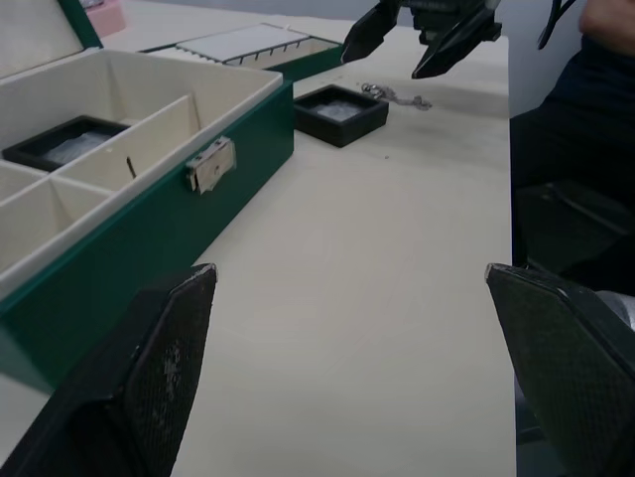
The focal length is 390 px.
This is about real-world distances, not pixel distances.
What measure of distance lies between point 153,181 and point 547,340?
0.159 metres

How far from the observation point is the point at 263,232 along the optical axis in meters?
0.234

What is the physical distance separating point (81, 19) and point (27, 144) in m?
0.121

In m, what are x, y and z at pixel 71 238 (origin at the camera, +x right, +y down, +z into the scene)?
(-0.089, 0.000, 0.141)

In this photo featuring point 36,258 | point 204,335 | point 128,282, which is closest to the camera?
point 204,335

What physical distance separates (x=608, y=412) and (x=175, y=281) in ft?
0.258

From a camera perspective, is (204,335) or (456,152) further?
(456,152)

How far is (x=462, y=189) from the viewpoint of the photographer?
0.274m

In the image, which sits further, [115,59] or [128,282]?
[115,59]

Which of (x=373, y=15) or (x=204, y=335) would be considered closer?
(x=204, y=335)

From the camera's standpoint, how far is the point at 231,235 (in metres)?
0.232

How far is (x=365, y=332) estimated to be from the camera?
0.588 feet

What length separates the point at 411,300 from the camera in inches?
7.64

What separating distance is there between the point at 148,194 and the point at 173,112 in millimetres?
147

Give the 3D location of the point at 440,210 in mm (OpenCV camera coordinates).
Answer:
(79, -18, 254)

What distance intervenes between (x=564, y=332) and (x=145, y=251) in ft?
0.524

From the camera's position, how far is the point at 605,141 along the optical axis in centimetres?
84.9

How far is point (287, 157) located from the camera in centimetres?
29.7

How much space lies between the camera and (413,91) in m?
0.417

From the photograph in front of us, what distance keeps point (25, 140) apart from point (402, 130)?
29.2cm

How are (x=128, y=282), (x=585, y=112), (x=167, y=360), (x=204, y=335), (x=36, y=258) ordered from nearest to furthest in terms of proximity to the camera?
(x=167, y=360) → (x=204, y=335) → (x=36, y=258) → (x=128, y=282) → (x=585, y=112)

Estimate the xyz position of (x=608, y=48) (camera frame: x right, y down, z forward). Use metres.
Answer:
(0.636, -0.414, 0.845)

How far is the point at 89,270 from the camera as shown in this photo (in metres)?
0.146
